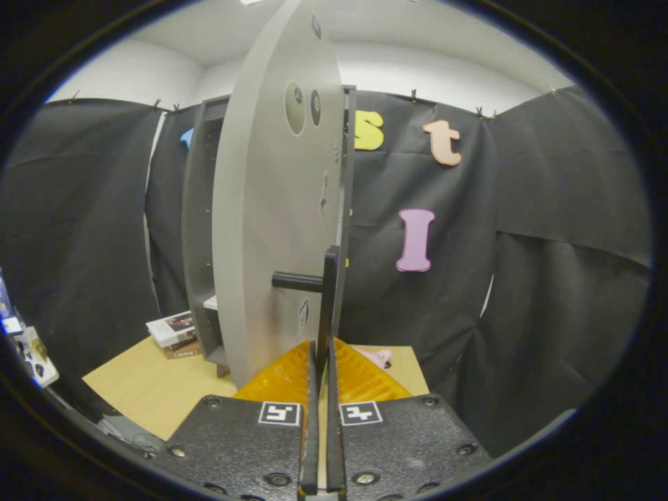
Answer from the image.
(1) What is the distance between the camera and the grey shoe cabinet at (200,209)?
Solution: 19.9 inches
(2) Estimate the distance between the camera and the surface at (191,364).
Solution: 24.0 inches
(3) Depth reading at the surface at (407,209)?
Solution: 37.9 inches
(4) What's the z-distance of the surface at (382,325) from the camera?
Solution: 41.6 inches
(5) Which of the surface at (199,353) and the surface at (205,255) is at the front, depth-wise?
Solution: the surface at (205,255)
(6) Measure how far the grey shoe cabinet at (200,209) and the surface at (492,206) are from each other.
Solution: 48.0 inches
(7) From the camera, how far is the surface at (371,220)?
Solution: 38.6 inches
